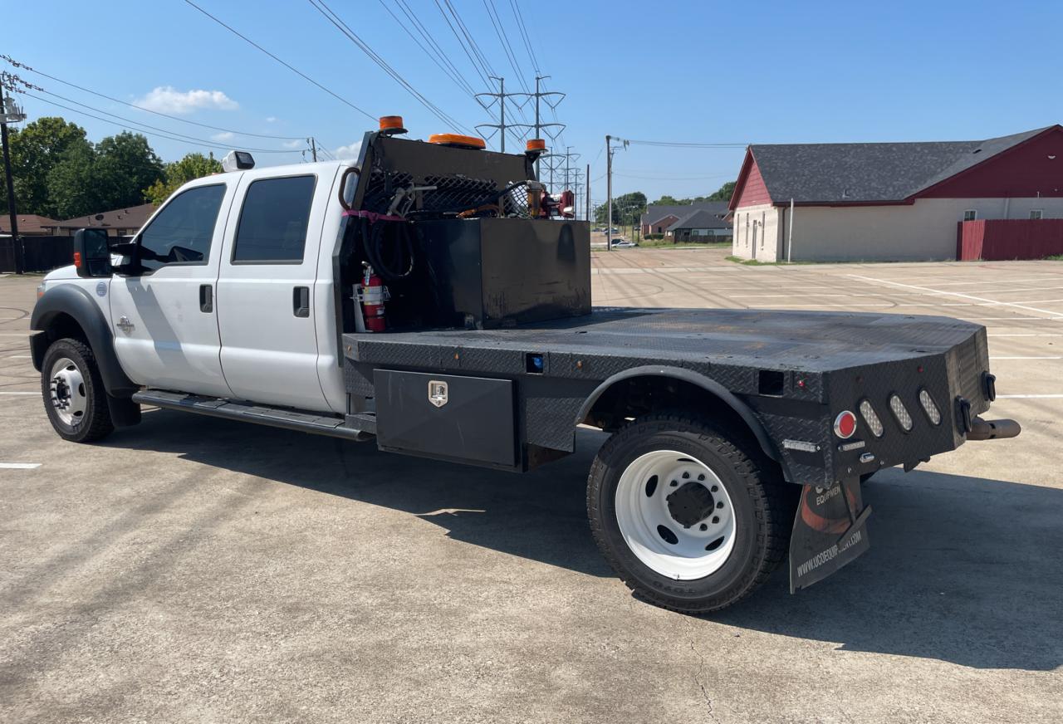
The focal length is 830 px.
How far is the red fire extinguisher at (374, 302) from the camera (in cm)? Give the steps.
Edge pixels: (371, 265), (371, 332)
Actual span ≈ 40.7 cm
Apparent span = 332 - 265 = 67 px
Depth = focal length · actual span / apparent span = 830 · 40.7 / 67 = 504.2 cm
